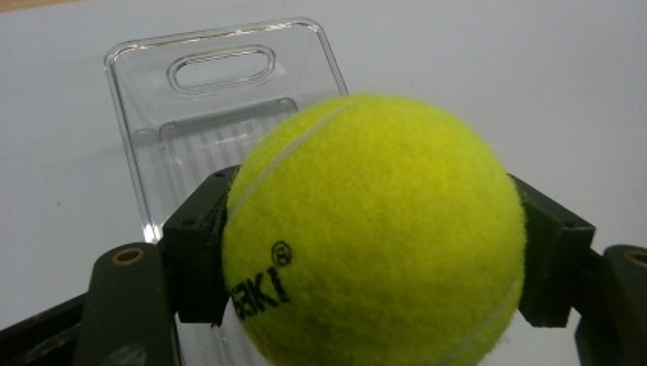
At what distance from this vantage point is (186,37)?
0.152 meters

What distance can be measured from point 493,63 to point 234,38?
23.1 cm

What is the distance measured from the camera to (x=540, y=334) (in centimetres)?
22.7

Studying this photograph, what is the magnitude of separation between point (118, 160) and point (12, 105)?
7.2 cm

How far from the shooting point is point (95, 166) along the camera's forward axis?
203 mm

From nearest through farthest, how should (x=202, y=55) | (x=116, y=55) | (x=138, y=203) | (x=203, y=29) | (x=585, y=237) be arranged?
(x=585, y=237) < (x=116, y=55) < (x=202, y=55) < (x=138, y=203) < (x=203, y=29)

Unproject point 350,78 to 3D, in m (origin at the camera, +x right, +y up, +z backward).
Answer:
(0.020, 0.081, -0.254)

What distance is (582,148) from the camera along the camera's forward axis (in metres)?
0.280

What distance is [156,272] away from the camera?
6.4 cm

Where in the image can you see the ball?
(374, 235)

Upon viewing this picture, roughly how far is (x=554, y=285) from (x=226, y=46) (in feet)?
0.531

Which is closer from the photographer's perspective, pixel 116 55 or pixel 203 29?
pixel 116 55

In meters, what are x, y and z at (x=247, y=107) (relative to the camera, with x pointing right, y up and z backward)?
(-0.052, 0.052, -0.226)

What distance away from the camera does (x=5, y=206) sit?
189mm

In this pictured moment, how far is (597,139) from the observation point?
28.6 cm

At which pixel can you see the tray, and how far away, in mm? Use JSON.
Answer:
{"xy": [153, 98], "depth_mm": 187}

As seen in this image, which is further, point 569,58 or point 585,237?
point 569,58

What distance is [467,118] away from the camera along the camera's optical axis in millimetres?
265

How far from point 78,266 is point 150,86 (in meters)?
0.111
